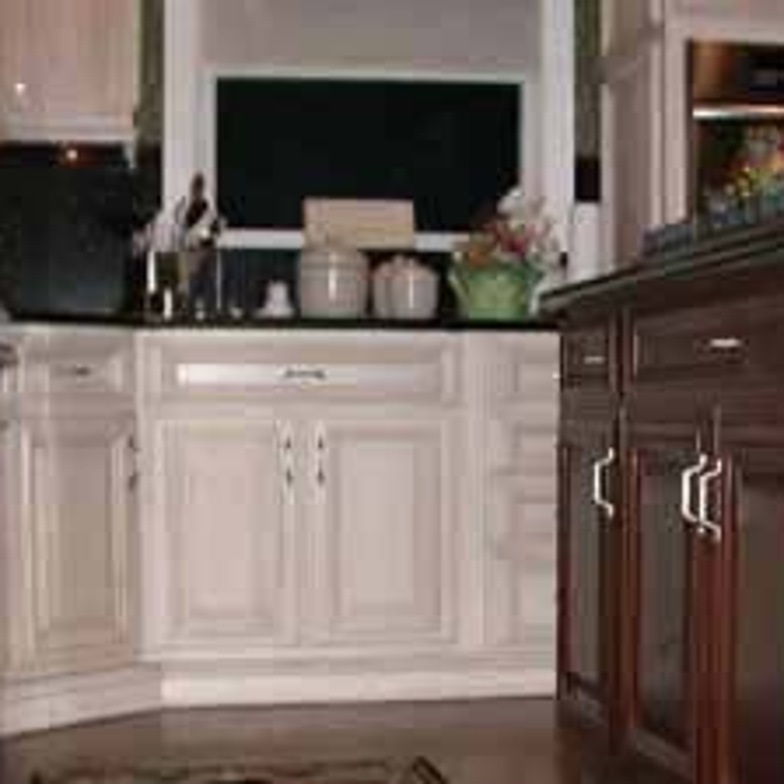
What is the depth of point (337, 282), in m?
4.992
